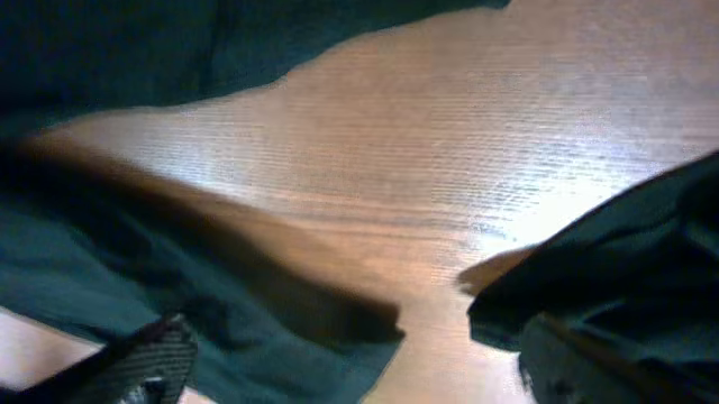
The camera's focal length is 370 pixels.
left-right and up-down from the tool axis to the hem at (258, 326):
63 mm to the left, 99 mm down
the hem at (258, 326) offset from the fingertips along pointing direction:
106 mm
